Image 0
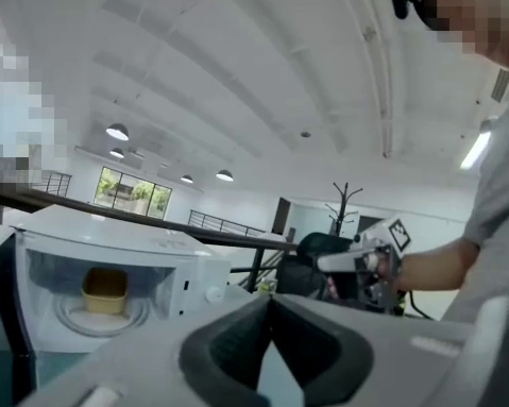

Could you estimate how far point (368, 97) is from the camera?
2.13 meters from the camera.

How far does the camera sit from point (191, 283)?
It's about 0.32 meters away.

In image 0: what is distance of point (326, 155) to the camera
Around 4.16 meters.

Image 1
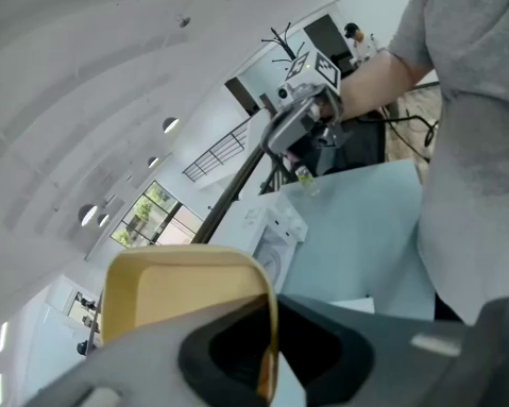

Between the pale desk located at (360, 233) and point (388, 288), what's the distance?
About 0.23 meters, straight-line.

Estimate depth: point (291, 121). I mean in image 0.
Around 3.46 meters.

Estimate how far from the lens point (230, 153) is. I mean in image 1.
Looks like 5.61 meters.

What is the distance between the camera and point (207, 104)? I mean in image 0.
3.48 meters.

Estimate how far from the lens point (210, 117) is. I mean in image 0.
Estimated at 3.87 meters.

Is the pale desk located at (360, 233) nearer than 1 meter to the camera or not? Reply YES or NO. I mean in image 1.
YES.

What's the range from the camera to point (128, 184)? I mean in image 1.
That's 5.13 meters.

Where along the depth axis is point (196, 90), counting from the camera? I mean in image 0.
Looks like 3.10 meters.

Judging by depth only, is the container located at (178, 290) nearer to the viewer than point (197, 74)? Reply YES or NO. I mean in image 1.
YES.

